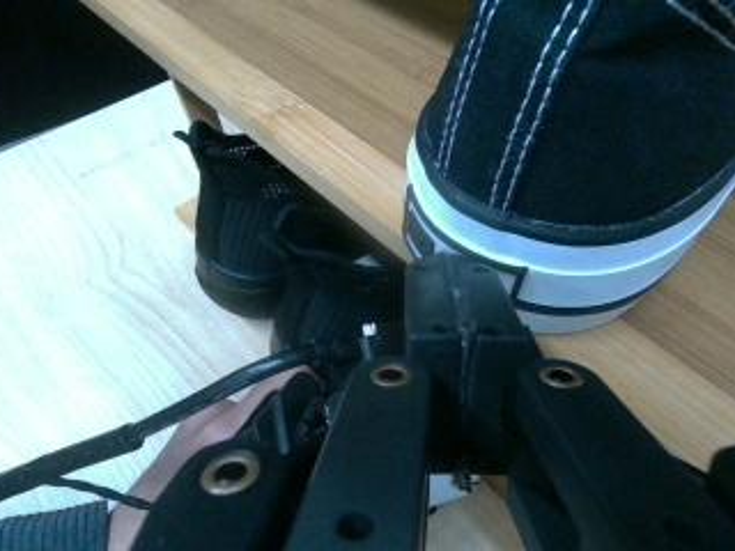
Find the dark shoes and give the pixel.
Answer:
(256, 246)

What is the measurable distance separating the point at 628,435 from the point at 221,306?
0.298 meters

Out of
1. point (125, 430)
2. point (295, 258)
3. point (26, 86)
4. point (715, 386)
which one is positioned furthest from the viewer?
point (26, 86)

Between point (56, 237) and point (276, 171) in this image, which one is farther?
point (56, 237)

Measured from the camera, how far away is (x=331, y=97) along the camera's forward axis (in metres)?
0.181

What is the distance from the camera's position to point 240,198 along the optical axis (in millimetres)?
276

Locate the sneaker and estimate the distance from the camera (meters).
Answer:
(646,138), 0.083 meters

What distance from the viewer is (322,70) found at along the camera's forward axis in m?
0.193

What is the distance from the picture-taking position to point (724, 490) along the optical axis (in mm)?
52

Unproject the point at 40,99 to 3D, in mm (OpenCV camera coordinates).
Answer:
(-333, -180, 526)

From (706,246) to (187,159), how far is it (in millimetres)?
416

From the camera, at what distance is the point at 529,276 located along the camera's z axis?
0.088 m

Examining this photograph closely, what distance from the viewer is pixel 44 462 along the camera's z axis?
0.653 feet

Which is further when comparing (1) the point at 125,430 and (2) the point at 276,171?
(2) the point at 276,171

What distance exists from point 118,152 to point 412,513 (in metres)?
0.487

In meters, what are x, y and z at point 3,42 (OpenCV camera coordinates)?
(-0.342, -0.220, 0.488)

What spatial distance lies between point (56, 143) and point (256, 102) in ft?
1.271

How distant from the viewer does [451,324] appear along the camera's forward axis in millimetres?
81

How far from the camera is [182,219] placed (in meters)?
0.401
